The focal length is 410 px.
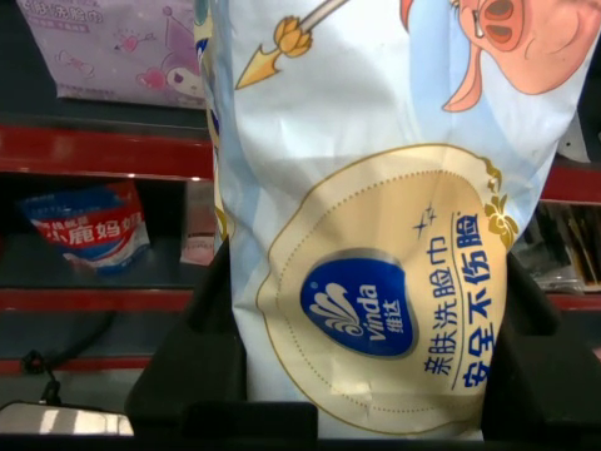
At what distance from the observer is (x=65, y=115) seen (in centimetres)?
33.8

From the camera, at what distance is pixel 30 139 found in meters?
0.33

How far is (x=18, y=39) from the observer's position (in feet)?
1.21

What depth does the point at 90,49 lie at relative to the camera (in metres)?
0.29

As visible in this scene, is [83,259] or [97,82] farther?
[83,259]

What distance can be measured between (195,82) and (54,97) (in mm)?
125

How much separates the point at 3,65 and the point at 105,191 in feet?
0.82

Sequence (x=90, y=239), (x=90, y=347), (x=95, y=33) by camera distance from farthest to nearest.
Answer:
(x=90, y=347)
(x=90, y=239)
(x=95, y=33)

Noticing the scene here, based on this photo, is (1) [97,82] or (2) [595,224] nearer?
(1) [97,82]

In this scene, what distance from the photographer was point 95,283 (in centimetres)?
69.3

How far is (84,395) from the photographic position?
98.4 centimetres

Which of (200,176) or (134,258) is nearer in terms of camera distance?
(200,176)

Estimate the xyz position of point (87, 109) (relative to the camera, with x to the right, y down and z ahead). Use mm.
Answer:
(-175, -95, 343)

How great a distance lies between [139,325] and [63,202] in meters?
0.52

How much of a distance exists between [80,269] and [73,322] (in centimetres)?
37.9

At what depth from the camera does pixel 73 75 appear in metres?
0.32

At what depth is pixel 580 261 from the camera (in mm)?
817

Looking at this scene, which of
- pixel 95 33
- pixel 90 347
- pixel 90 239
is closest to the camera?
pixel 95 33

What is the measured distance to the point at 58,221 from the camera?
1.961ft

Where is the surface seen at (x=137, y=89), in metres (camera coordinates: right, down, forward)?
(-0.128, -0.106, 0.327)

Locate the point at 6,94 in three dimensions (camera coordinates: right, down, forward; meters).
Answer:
(-0.237, -0.106, 0.341)

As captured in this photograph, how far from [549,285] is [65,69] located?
2.779ft

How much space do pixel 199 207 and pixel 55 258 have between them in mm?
247
